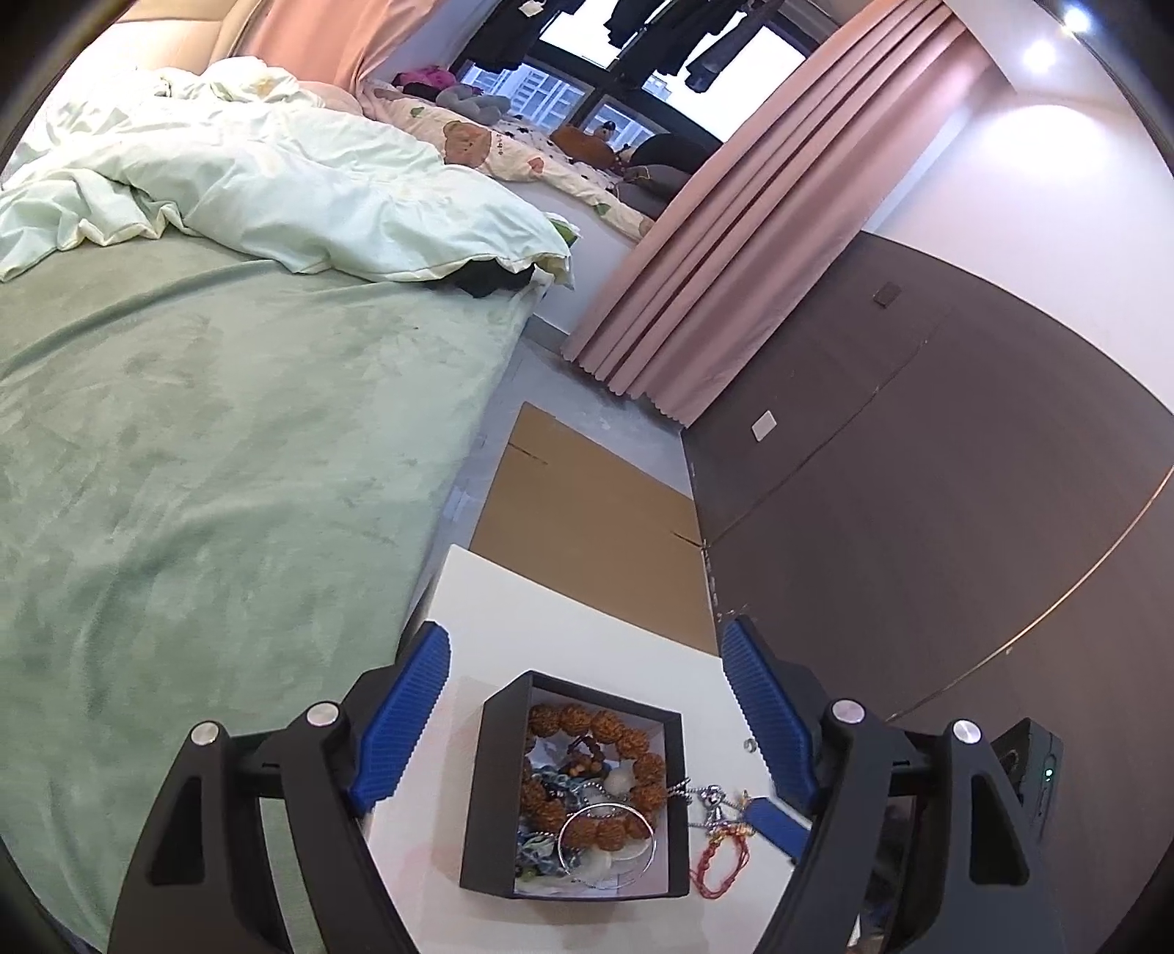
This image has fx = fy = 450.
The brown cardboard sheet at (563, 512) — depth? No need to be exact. 1144 millimetres
